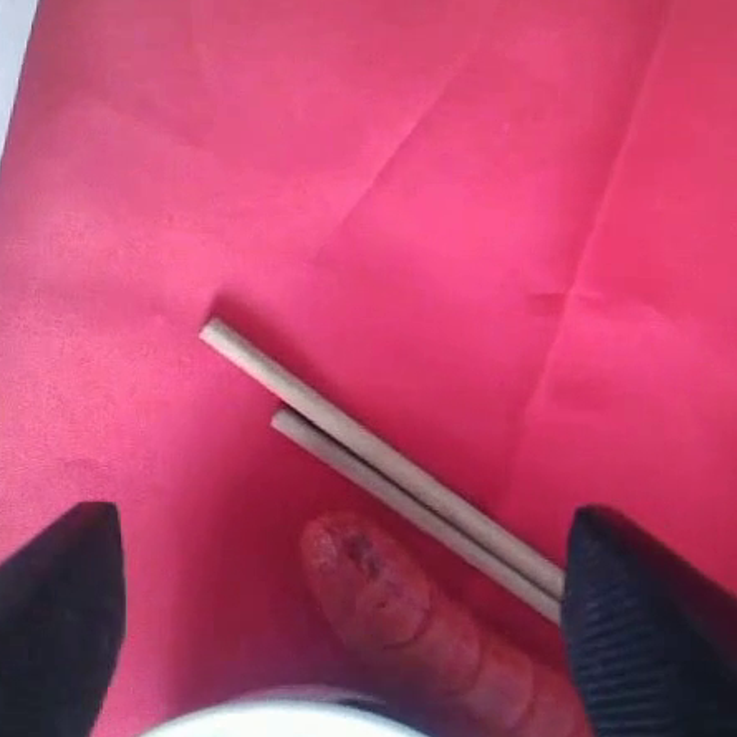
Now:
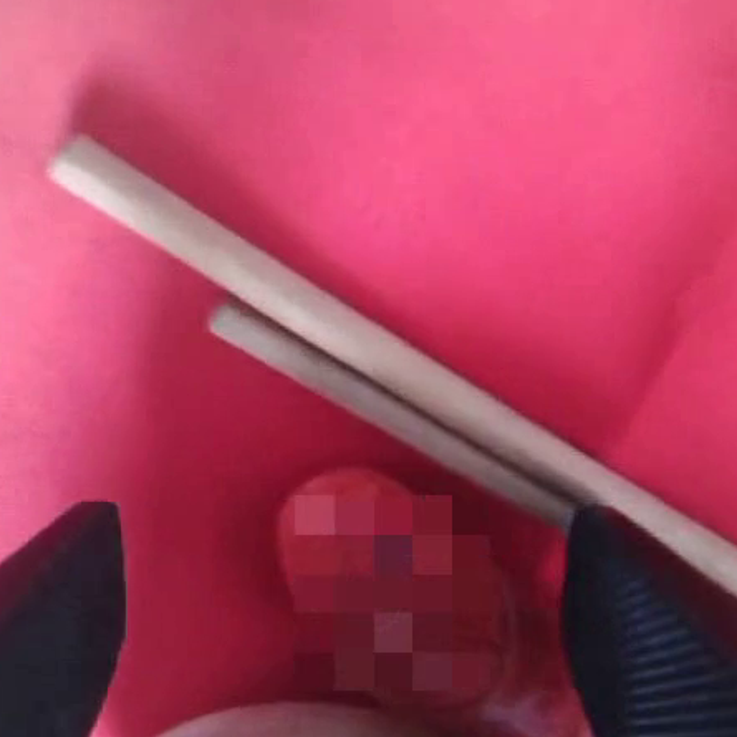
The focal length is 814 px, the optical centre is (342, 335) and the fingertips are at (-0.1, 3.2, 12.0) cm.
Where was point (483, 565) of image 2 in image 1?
[421, 567]
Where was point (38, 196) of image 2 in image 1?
[192, 347]
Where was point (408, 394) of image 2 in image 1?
[380, 468]
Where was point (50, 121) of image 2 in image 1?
[202, 310]
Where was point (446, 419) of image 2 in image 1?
[401, 484]
